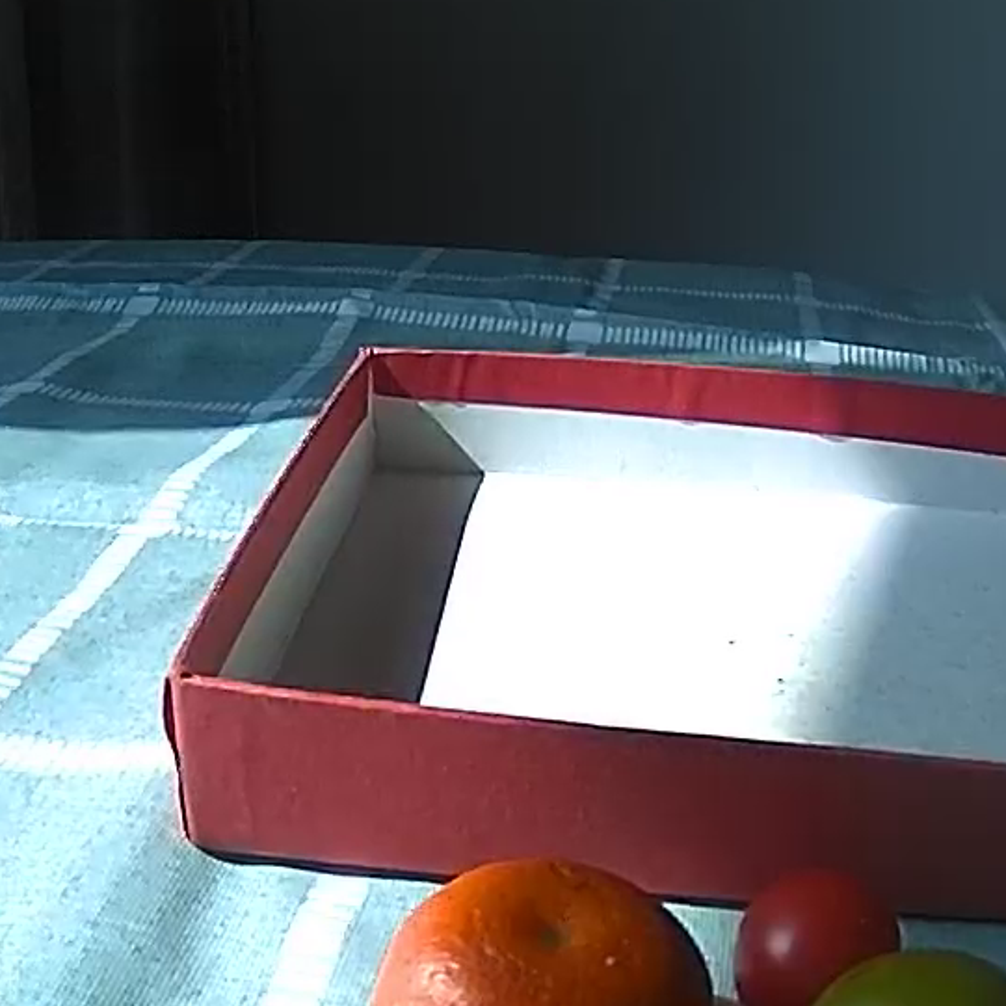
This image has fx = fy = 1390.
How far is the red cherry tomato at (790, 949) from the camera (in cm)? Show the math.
Actual span ≈ 2.5 cm
Endpoints: (737, 995), (865, 887)
Span in the image = √((865 - 737)² + (995 - 887)²) = 167 px
Distance = focal length · actual span / span in the image = 1390 · 2.5 / 167 = 20.8 cm
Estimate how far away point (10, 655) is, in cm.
29.7
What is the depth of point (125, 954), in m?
0.211
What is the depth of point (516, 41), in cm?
117.9
